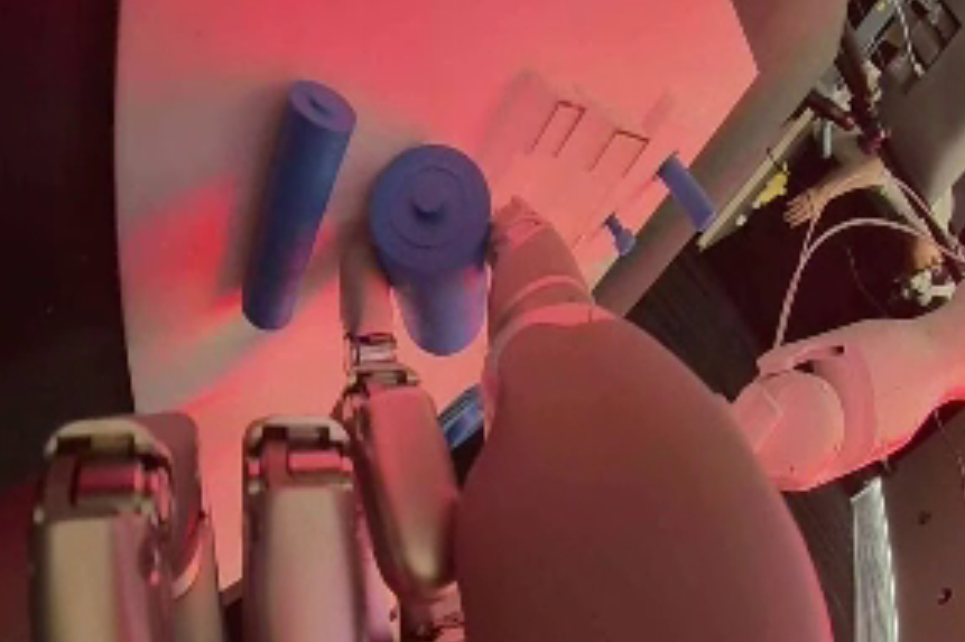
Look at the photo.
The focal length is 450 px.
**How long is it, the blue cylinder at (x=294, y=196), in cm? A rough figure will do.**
5

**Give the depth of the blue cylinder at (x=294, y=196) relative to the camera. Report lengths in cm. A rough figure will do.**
8

